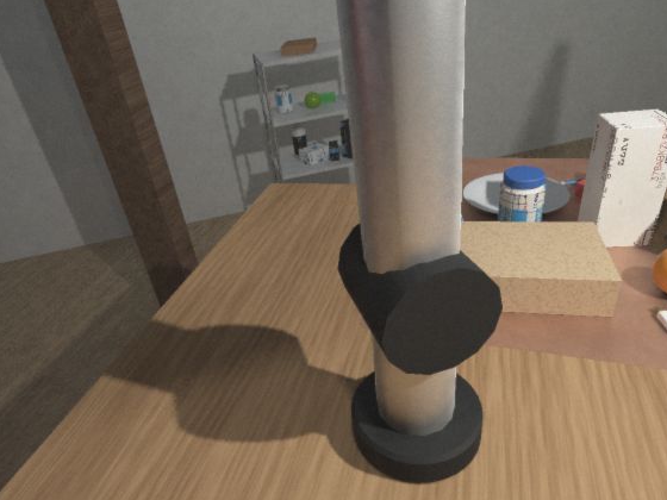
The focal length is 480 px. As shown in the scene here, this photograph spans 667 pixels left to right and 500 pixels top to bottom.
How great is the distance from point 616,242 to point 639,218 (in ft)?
0.143

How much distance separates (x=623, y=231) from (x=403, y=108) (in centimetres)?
56.5

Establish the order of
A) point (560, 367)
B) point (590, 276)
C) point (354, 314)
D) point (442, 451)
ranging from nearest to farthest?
point (442, 451) < point (560, 367) < point (590, 276) < point (354, 314)

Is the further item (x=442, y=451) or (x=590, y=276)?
(x=590, y=276)

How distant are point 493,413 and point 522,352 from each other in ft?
0.323

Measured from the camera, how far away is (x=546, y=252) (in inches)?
24.47

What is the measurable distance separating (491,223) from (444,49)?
470 millimetres

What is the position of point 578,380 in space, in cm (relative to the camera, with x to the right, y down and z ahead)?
(25.9, 13.8, 51.1)

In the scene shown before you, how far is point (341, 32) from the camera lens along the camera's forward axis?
286 mm

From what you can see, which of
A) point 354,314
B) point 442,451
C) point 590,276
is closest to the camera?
point 442,451

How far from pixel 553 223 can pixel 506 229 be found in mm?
65

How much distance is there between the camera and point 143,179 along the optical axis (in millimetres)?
1835

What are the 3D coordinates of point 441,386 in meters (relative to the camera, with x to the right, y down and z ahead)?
(0.091, 0.115, 0.404)

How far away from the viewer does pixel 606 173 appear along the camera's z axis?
0.659 meters

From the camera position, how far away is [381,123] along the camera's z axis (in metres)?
0.288

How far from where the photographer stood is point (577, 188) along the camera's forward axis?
2.792 feet

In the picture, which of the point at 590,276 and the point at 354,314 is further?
the point at 354,314

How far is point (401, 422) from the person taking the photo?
42.7cm

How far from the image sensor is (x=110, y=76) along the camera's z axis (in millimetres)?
1637

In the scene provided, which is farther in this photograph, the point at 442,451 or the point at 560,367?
the point at 560,367

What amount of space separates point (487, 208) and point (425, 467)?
1.701 ft

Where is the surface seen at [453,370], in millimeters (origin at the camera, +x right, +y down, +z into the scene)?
(102, 103, 410)

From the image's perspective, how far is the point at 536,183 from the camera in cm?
69.1
